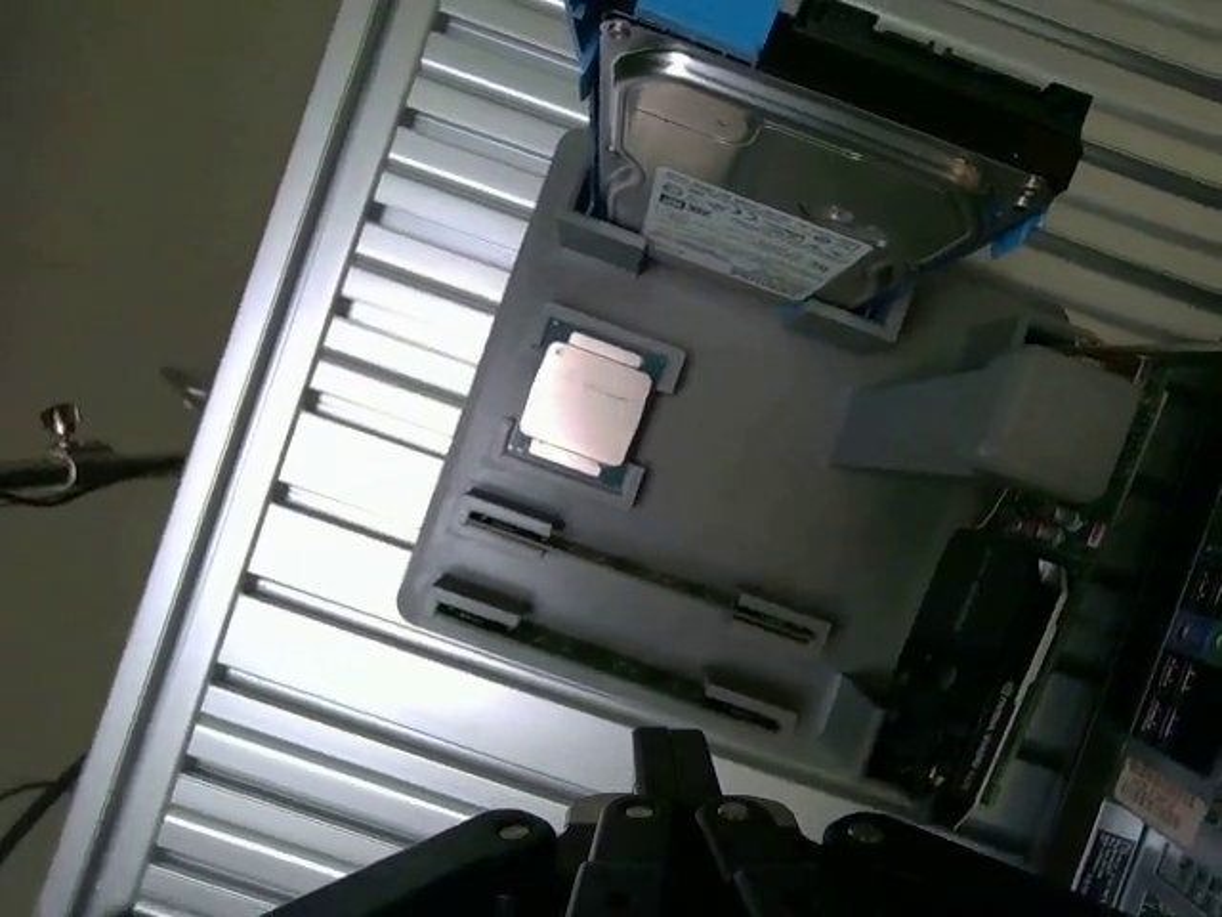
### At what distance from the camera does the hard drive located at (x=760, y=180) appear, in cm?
about 18.4 centimetres

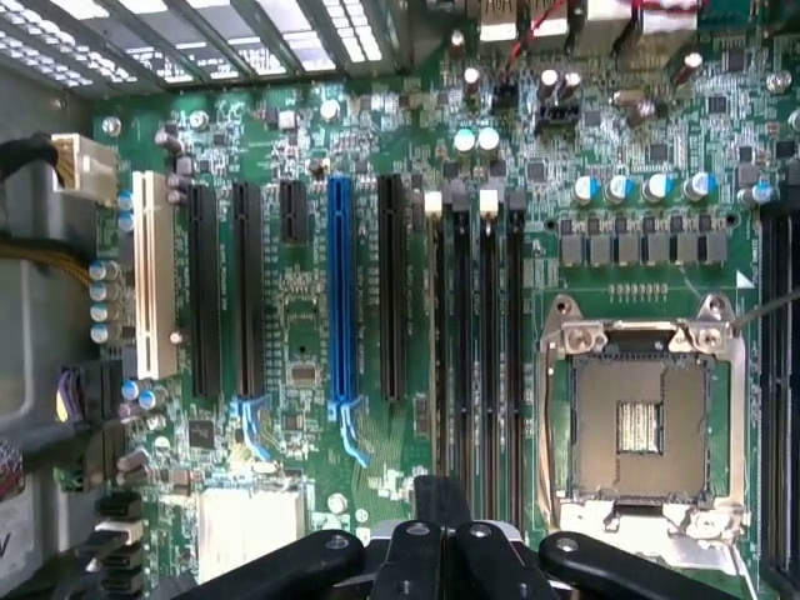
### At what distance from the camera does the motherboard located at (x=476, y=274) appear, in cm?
about 19.8 centimetres

